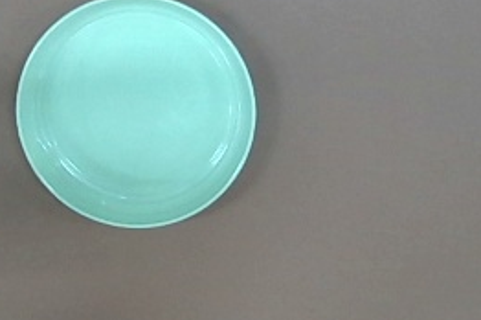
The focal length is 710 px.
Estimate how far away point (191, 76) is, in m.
0.605
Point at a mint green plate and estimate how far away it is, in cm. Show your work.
Position in the image: (138, 111)
Edge pixels: (17, 111), (256, 111)
Size in the image = 256 - 17 = 239 px
True size: about 19.8 cm
Depth = focal length * true size / size in the image = 710 * 19.8 / 239 = 58.8 cm
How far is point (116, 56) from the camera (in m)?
0.603
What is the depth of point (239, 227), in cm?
63.4
